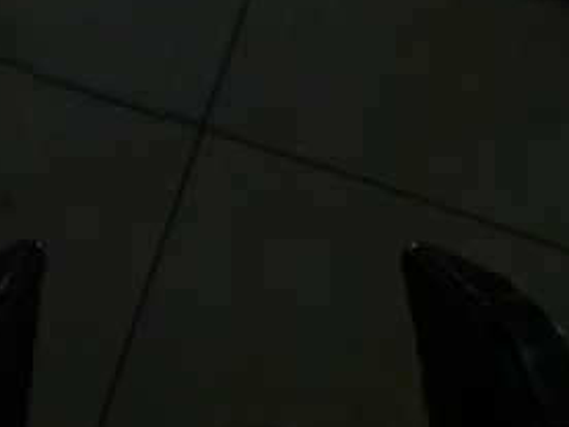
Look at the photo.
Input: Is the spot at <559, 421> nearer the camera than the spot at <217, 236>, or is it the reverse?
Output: spot at <559, 421>
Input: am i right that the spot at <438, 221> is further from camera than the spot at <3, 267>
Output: Yes.
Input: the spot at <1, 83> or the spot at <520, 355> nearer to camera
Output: spot at <520, 355>
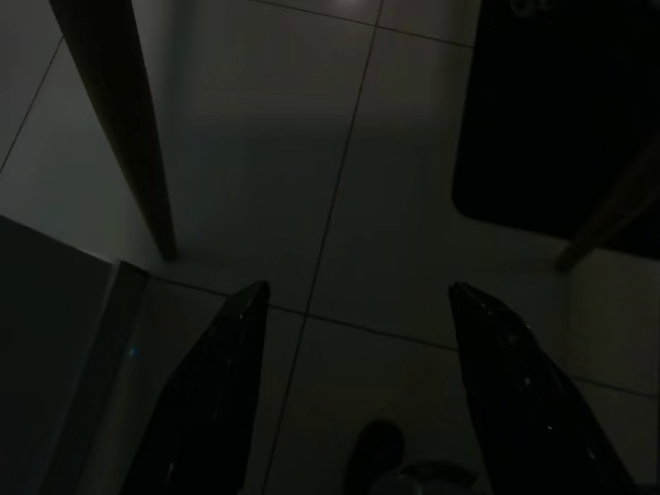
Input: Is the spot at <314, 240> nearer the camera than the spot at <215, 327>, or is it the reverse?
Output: spot at <215, 327>
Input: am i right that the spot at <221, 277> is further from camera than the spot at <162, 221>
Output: Yes.
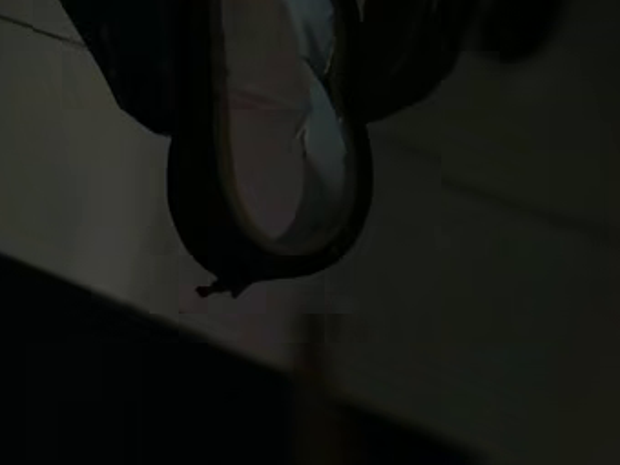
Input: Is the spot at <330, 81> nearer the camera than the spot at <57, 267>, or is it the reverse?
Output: spot at <330, 81>
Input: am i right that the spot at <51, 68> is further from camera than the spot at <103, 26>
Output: Yes.
